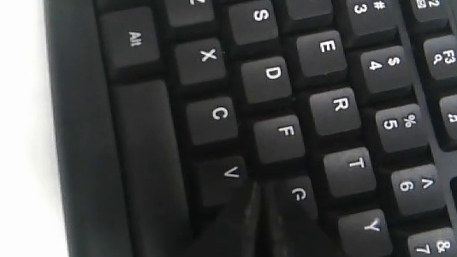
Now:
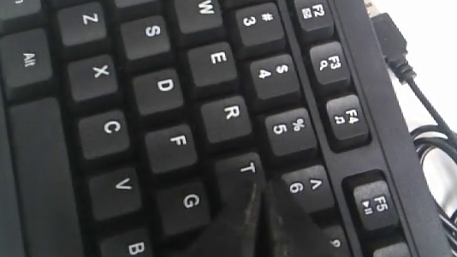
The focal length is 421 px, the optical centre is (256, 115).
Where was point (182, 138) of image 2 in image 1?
[290, 128]
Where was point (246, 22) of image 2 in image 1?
[357, 10]
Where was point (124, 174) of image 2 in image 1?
[232, 162]
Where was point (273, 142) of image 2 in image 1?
[383, 138]
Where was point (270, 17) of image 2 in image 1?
[383, 5]
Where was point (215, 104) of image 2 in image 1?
[323, 96]
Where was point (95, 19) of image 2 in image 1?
out of view
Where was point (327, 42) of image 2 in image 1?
[442, 35]
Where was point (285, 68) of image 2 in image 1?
[397, 60]
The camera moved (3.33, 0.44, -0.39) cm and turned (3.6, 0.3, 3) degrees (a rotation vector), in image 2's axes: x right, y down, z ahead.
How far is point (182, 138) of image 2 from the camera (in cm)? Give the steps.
Same point in image 1: (290, 128)
Lens distortion: small
Corrected for the turn = (290, 128) rotated by (-3.6, -0.3, -3) degrees = (289, 153)
Parallax in x = 289 − 182 = 107 px
Pixels from centre = 289 − 256 = 33 px
Depth = (focal length × move right − pixels from centre × move ahead) ÷ parallax = (421 × 3.33 − 33 × (-0.39)) ÷ 107 = (1401.93 − (-12.87)) ÷ 107 = 1414.8 ÷ 107 = 13.2 cm
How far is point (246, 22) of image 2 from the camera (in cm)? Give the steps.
Same point in image 1: (357, 10)
Lens distortion: small
Corrected for the turn = (357, 10) rotated by (-3.6, -0.3, -3) degrees = (348, 33)
Parallax in x = 348 − 246 = 102 px
Pixels from centre = 348 − 256 = 92 px
Depth = (focal length × move right − pixels from centre × move ahead) ÷ parallax = (421 × 3.33 − 92 × (-0.39)) ÷ 102 = (1401.93 − (-35.88)) ÷ 102 = 1437.81 ÷ 102 = 14.1 cm
